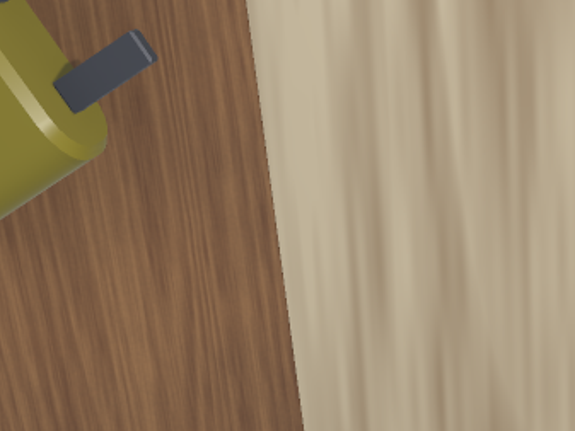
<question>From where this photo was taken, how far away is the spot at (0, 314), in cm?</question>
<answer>About 21.0 cm</answer>
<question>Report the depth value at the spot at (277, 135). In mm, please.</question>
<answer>About 191 mm</answer>
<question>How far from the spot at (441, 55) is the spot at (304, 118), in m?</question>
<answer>About 0.027 m</answer>
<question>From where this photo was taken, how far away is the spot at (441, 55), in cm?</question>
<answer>About 18.1 cm</answer>
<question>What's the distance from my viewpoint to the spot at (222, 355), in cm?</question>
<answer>About 20.4 cm</answer>
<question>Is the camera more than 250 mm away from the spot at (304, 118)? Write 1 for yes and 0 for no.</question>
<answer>0</answer>
